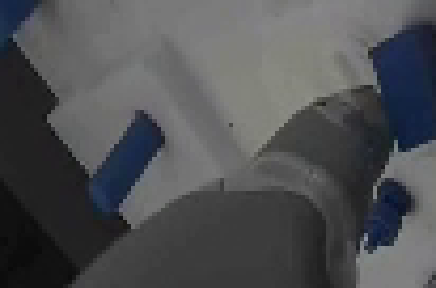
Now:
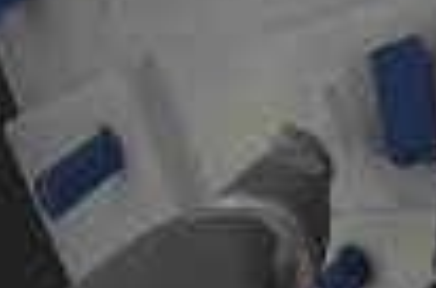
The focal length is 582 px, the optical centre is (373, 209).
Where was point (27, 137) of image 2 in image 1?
[71, 130]
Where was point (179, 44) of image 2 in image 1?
[191, 25]
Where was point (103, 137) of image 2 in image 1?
[140, 121]
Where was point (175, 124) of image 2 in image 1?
[204, 95]
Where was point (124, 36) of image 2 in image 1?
[138, 24]
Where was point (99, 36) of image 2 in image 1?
[115, 26]
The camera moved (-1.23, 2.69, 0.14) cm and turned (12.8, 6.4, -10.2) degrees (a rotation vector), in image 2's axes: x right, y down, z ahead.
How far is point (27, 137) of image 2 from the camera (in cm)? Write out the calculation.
In image 1: (71, 130)
Lens distortion: too large to triangulate
Depth ≈ 28.8 cm
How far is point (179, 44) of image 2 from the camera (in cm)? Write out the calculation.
In image 1: (191, 25)
Lens distortion: too large to triangulate
Depth ≈ 20.4 cm
